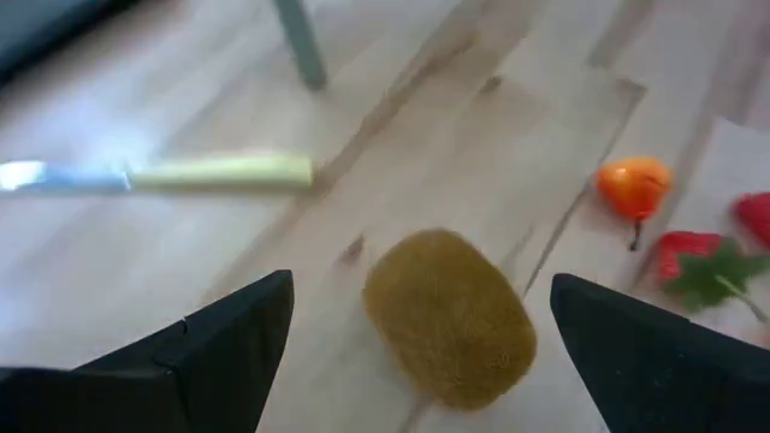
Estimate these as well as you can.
to reach the pale knife the gripper should move how much each direction in its frame
In centimeters, please. Roughly is fine. Format: JSON Count right and down and forward as positive. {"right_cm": -14, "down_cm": 0, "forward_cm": 12}
Measure the sideways offset of the strawberry from the jaws. In centimeters, please. Roughly is fine. Format: JSON Use signs: + is right. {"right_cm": 12}
to point at the small orange berry how must the gripper move in left right and up down
In centimeters, please. Roughly is fine. Format: JSON Use signs: + is right and down. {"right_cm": 11, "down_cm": -1}
Which way should the end effector shift to line up with the brown kiwi, left or right? Format: JSON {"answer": "right"}
